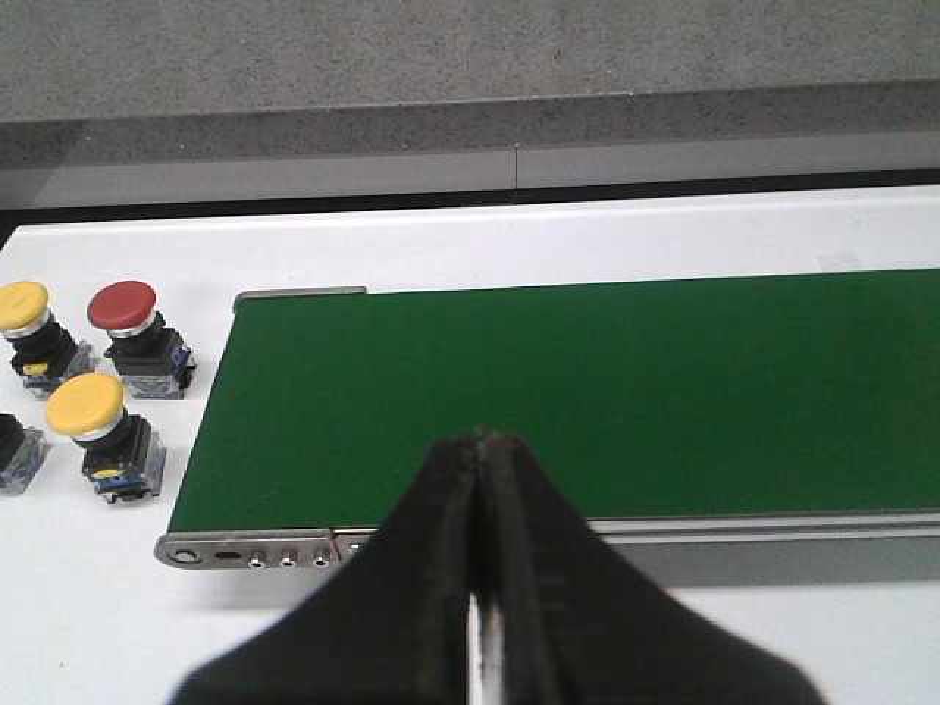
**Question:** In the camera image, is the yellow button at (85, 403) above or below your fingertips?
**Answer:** The yellow button at (85, 403) appears above the fingertips in the camera image.

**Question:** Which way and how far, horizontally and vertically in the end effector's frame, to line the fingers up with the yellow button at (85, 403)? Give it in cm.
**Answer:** Move 19.1 cm left and 9.6 cm down.

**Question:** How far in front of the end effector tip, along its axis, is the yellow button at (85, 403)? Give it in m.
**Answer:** 0.237 m in the pointing direction.

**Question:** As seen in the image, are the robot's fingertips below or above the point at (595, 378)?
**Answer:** In the image, the robot's fingertips are below the point at (595, 378).

